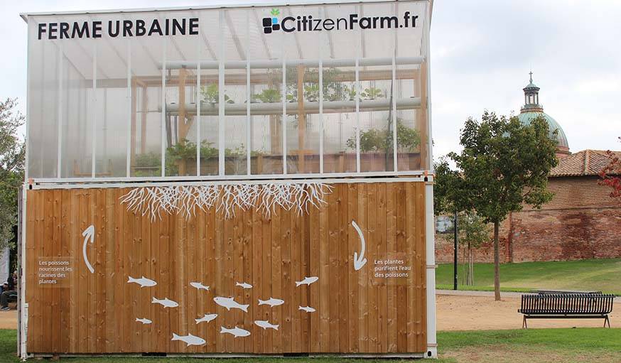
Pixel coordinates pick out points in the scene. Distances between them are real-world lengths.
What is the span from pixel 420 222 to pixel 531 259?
116 feet

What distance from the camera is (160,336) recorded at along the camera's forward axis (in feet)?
37.7

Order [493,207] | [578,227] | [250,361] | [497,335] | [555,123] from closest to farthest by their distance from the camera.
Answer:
[250,361], [497,335], [493,207], [578,227], [555,123]

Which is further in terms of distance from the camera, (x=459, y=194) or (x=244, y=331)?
(x=459, y=194)

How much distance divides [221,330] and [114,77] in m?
4.39

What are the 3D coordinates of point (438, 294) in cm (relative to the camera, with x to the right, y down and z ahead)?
(463, 411, 2691)

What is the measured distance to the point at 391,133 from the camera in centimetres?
1151

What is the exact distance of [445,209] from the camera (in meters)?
26.6

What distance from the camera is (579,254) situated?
44.2m

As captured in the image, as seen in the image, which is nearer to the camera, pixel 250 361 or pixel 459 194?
pixel 250 361

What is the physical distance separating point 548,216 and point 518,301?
23154 millimetres

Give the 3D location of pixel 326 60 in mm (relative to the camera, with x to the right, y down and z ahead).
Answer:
(255, -1924, 11797)

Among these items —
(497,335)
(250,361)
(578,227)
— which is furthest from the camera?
(578,227)

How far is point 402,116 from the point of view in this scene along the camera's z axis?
1155cm

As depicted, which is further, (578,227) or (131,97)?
(578,227)

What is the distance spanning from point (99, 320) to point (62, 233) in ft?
4.90

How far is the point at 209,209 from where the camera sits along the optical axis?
1162 cm

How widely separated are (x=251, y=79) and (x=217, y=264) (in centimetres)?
299

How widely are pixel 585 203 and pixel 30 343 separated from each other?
39113mm

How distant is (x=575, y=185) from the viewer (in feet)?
148

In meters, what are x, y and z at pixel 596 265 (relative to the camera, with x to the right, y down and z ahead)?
(15.59, 4.57, 40.38)

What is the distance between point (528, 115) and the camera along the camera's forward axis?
222 feet

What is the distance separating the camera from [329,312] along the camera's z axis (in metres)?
11.3
